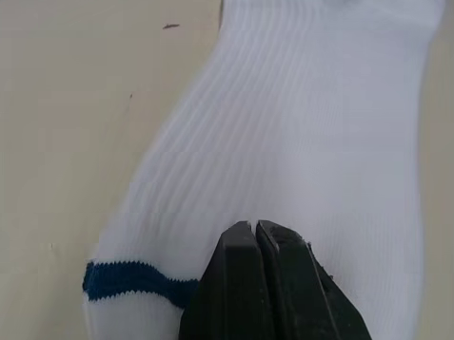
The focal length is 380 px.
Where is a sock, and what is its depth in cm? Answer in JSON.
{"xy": [291, 133], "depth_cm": 11.9}
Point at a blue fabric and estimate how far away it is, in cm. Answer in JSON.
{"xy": [108, 278], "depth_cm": 9.1}
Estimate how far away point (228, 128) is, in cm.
11.8
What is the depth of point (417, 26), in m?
0.16
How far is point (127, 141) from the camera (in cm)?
12.9
